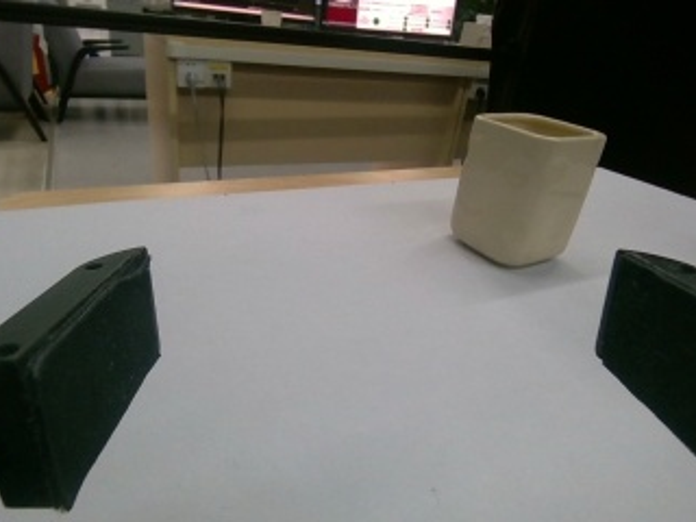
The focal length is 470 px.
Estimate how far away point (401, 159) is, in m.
2.033
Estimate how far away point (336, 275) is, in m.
0.354
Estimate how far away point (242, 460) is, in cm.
20.3
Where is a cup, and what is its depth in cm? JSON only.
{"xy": [533, 153], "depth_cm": 33.8}
